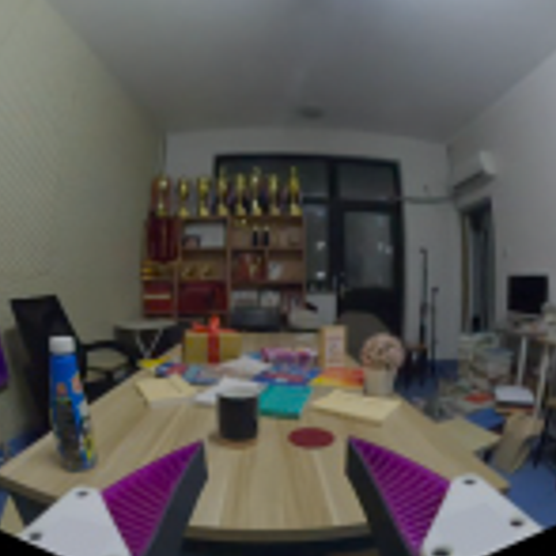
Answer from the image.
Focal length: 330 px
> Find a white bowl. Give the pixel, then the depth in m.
I can't spot any white bowl.
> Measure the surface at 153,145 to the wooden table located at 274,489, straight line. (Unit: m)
Approx. 4.04 m.
